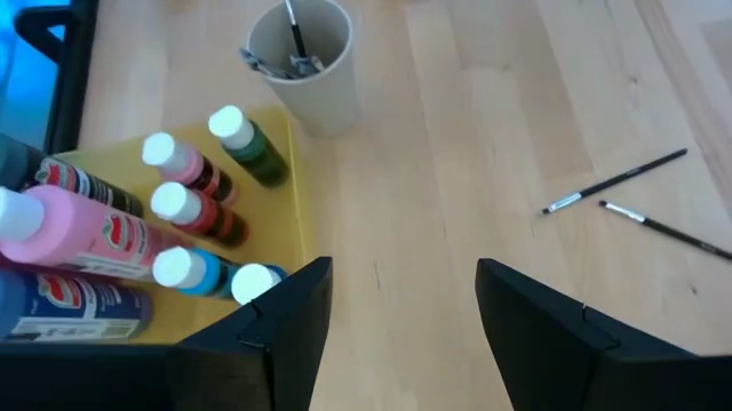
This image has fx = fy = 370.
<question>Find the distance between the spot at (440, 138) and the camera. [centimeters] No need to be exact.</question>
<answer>The camera is 36 centimeters from the spot at (440, 138).</answer>
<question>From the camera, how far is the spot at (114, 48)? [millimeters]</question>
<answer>Depth: 447 millimeters.</answer>
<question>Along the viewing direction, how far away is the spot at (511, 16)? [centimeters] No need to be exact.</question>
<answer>Looks like 40 centimeters.</answer>
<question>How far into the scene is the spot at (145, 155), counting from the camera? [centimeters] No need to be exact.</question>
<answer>Its depth is about 27 centimeters.</answer>
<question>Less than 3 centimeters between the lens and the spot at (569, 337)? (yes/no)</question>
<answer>No</answer>
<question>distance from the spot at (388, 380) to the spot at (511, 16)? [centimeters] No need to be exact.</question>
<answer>Just about 39 centimeters.</answer>
